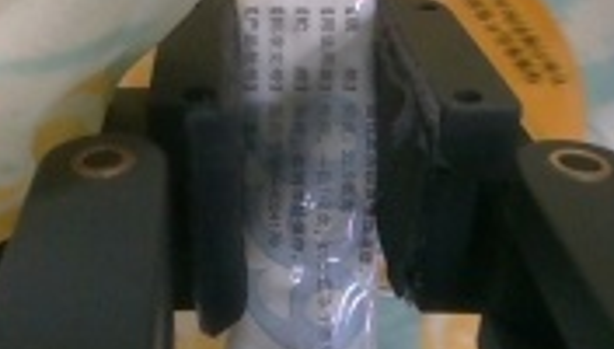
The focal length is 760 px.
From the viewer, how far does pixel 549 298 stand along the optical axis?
0.235 ft

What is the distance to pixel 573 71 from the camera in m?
0.15

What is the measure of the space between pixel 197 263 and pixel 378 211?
1.00 inches

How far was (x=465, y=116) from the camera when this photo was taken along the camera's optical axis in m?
0.08

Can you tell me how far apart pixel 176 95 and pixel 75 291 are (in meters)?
0.03

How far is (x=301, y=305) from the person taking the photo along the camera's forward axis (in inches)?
3.92

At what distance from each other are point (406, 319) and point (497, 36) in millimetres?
58

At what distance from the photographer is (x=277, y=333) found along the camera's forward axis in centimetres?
10.0

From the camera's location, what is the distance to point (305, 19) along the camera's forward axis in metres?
0.09

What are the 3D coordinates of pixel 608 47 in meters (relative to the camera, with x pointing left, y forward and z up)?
(-0.067, 0.174, 0.029)

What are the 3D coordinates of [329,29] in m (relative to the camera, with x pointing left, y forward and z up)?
(-0.003, 0.092, 0.018)

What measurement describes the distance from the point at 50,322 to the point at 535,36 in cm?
11.5

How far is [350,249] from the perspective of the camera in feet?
0.32

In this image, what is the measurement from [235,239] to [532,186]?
0.03 meters

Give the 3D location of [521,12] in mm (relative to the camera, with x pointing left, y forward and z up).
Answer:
(-41, 147, 31)

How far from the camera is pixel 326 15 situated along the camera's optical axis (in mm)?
91

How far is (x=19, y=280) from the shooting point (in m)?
0.06
